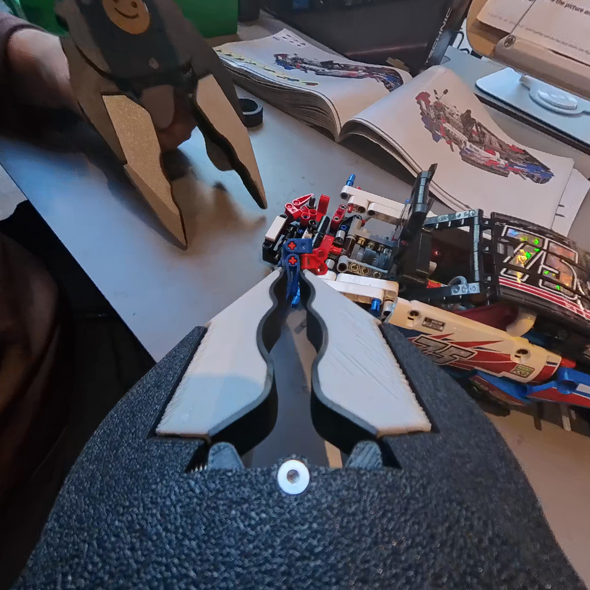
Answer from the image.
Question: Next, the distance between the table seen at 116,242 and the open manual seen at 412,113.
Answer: roughly 337 mm

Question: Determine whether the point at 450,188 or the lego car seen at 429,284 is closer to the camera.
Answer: the lego car seen at 429,284

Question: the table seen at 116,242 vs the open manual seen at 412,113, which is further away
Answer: the open manual

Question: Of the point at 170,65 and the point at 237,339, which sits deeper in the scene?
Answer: the point at 170,65

